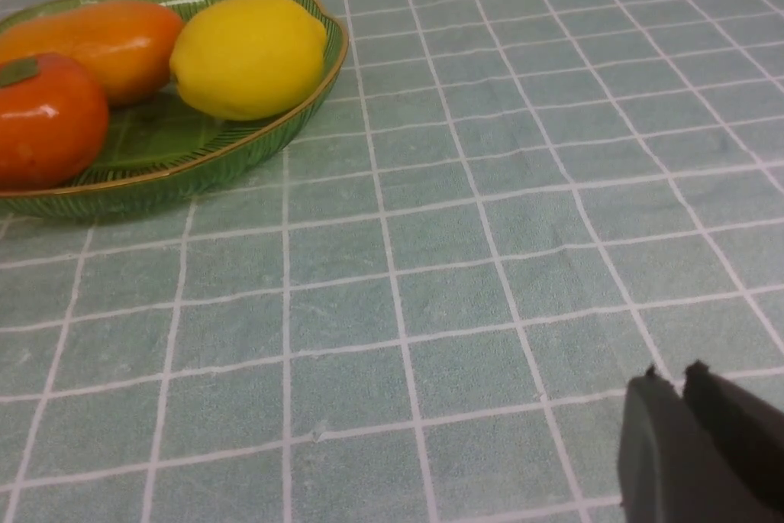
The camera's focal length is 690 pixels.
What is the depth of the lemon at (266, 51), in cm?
38.9
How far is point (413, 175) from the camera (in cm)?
36.2
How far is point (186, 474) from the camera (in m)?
0.25
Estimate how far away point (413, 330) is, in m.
0.28
